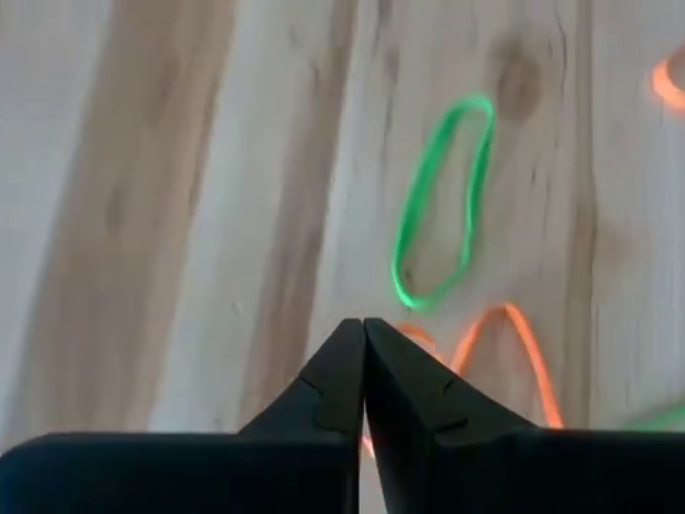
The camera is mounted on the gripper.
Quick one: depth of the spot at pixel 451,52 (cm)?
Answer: 17.7 centimetres
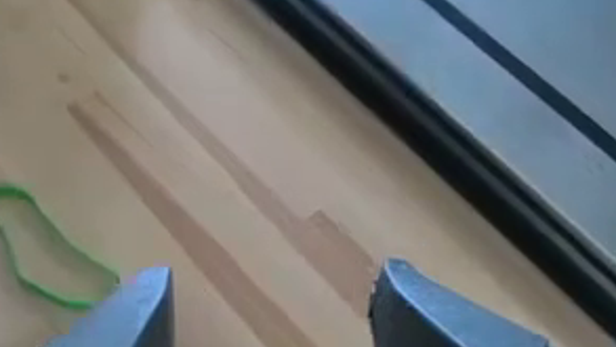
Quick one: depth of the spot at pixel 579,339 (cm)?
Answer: 33.9 centimetres
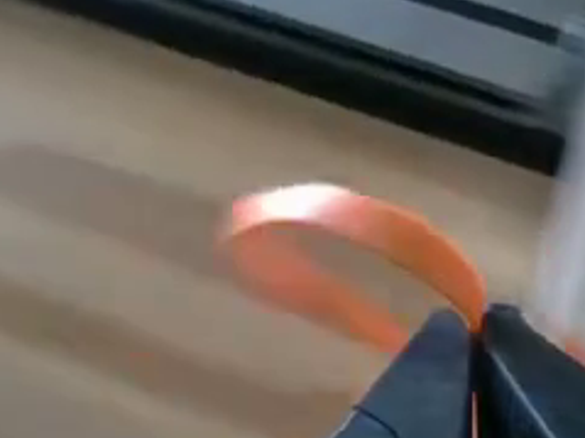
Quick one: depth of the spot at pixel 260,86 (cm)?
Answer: 33.0 centimetres
